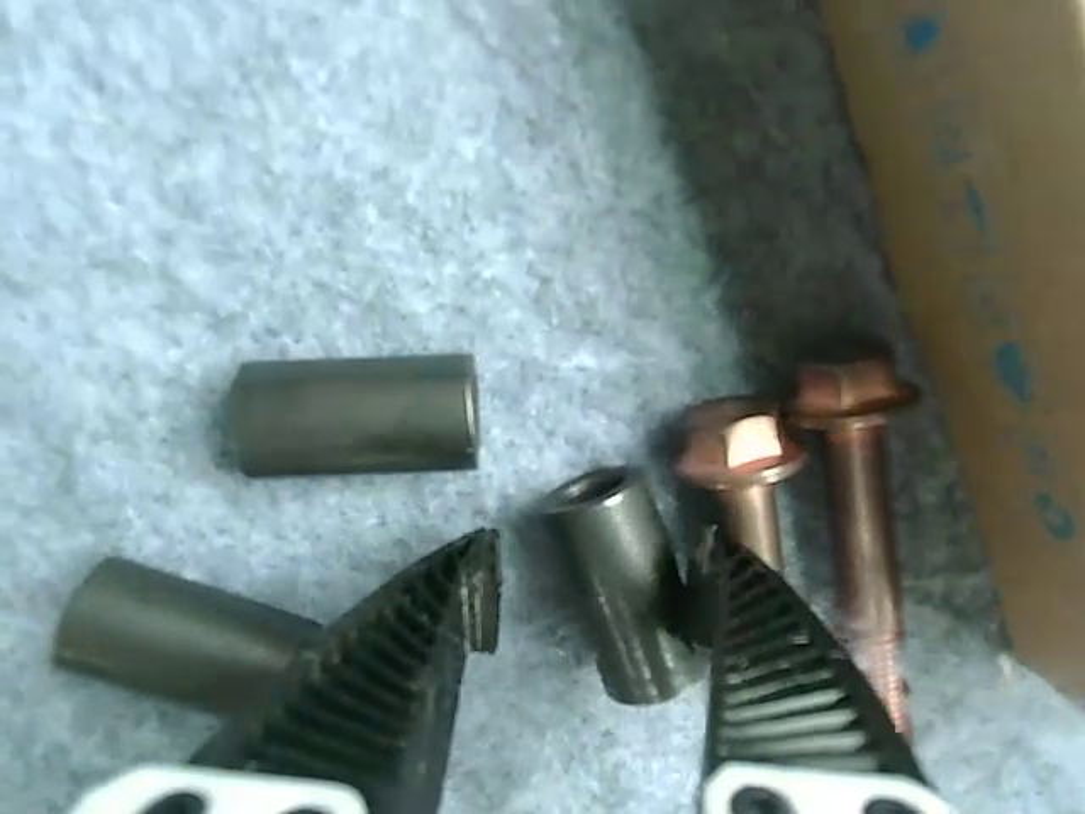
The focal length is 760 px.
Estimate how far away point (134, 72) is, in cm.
11.1
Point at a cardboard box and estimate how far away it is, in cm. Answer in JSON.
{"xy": [967, 92], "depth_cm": 8.9}
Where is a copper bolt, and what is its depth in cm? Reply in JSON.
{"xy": [740, 448], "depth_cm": 11.1}
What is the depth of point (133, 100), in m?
0.112
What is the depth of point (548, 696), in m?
0.132
